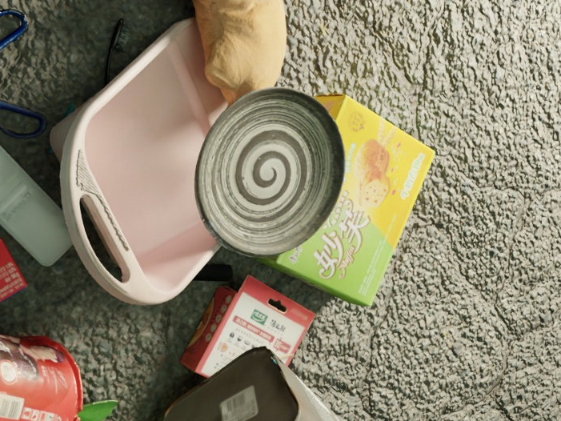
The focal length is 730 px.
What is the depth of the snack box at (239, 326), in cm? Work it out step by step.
Edges: (257, 279), (203, 377)
Physical size ≈ 13.2 cm
Size in pixels = √((257 − 203)² + (377 − 279)²) = 112 px
Depth = focal length × physical size ÷ size in pixels = 730 × 13.2 ÷ 112 = 86.0 cm
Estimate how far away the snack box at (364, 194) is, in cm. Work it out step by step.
Edges: (379, 116), (309, 284)
Physical size ≈ 21.7 cm
Size in pixels = √((379 − 309)² + (284 − 116)²) = 182 px
Depth = focal length × physical size ÷ size in pixels = 730 × 21.7 ÷ 182 = 87.0 cm
